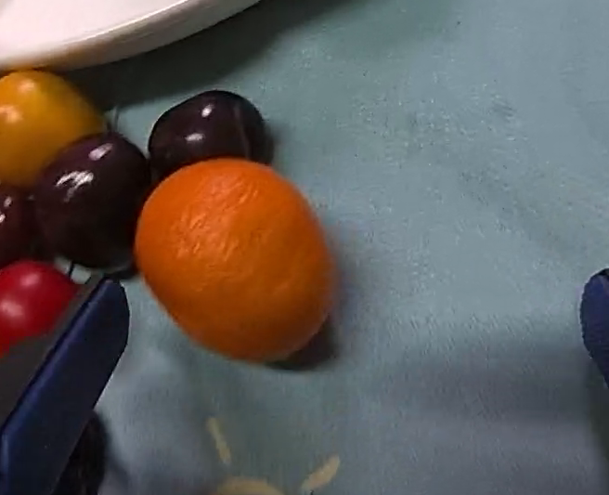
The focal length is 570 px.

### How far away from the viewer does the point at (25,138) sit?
Around 14.4 cm.

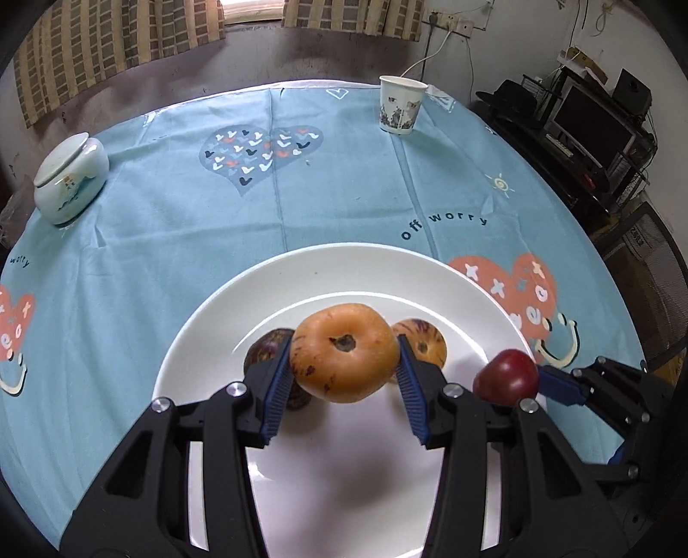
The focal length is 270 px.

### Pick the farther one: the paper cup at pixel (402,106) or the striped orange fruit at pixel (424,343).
The paper cup is further.

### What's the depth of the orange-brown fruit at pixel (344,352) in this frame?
The camera is 9.8 cm from the orange-brown fruit at pixel (344,352).

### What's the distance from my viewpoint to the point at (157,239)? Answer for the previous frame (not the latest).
Estimated at 11.0 cm.

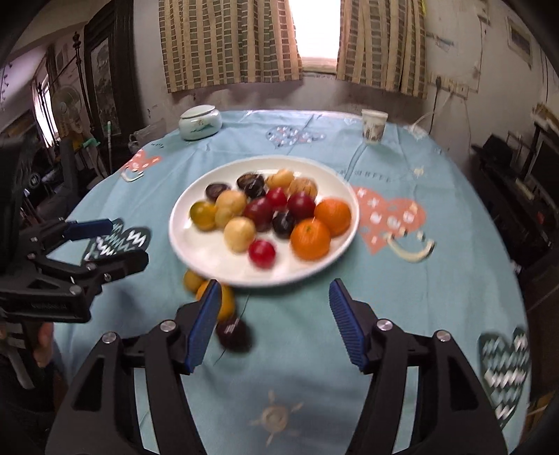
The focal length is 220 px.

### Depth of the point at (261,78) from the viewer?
Looks like 91.0 cm.

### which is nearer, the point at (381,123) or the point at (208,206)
That's the point at (208,206).

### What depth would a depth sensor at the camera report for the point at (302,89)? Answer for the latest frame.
I'd say 99.8 cm.

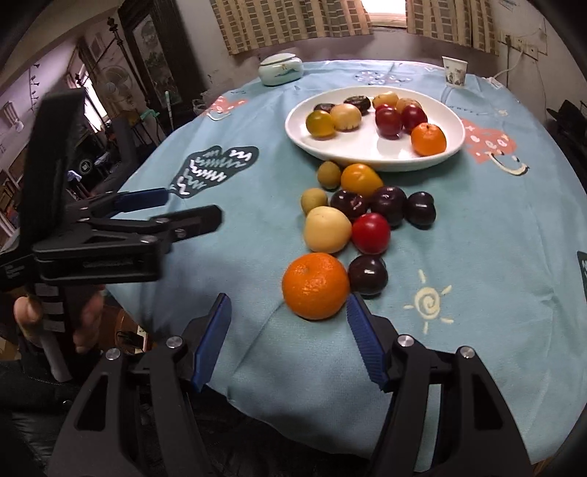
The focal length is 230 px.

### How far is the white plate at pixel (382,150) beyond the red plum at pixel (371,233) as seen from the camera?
Roughly 8.5 cm.

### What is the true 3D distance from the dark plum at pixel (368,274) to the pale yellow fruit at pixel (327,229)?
Around 4.6 cm, point to point.

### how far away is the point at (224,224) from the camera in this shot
That's 23.8 cm.

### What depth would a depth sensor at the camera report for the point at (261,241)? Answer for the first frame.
The camera is 10.6 cm from the point at (261,241).

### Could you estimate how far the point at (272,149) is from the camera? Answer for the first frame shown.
Depth: 15.4 cm.

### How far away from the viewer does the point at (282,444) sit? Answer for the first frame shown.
Depth: 12.7 cm.

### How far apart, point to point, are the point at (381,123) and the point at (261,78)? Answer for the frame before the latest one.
About 76.9 cm.

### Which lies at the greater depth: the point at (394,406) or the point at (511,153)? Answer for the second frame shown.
My answer is the point at (511,153).

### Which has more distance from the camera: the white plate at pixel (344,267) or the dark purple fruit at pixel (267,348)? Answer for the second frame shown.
The more distant is the white plate.

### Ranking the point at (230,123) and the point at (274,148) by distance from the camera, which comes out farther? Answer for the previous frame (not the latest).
That would be the point at (230,123).

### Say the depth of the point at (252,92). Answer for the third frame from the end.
Roughly 38.4 cm.

